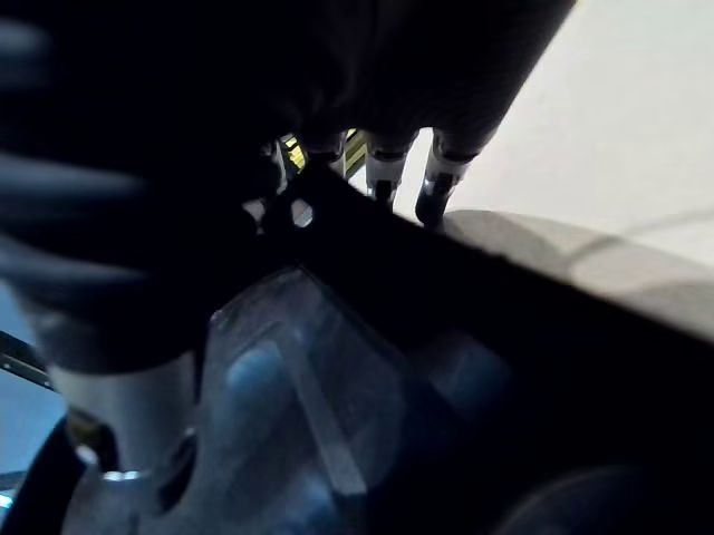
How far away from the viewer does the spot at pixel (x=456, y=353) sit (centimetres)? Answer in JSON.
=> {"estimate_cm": 10.8}
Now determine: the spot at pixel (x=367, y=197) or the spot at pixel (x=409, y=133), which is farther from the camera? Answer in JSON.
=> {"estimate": "spot at pixel (x=367, y=197)"}
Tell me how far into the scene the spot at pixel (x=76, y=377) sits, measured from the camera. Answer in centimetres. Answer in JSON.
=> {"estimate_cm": 8.2}
